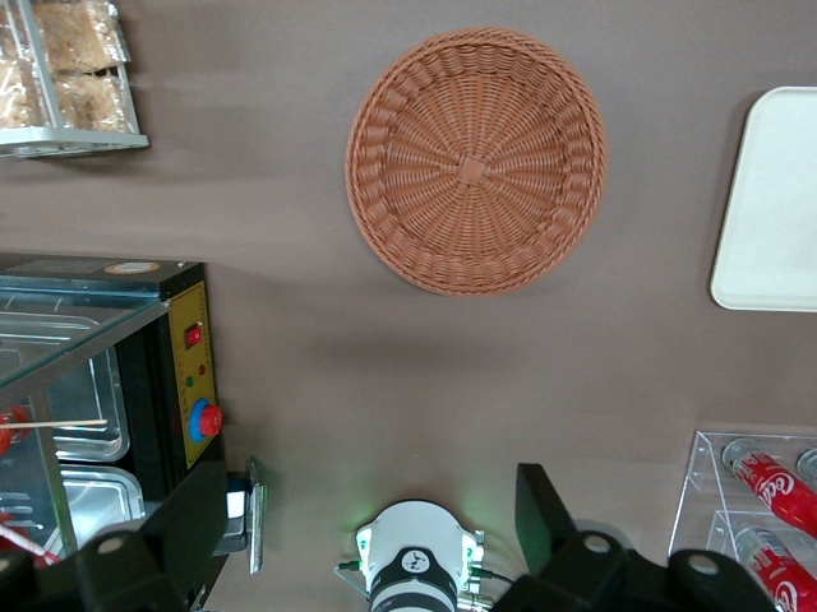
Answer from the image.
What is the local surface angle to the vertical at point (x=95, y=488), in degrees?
89 deg.
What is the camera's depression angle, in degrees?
72 deg.
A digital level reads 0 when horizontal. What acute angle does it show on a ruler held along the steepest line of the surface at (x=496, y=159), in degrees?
0 deg.
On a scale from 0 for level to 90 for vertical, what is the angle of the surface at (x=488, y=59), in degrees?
60 deg.
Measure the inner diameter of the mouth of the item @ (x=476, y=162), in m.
0.276 m.
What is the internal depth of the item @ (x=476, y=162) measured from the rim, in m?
0.046 m.
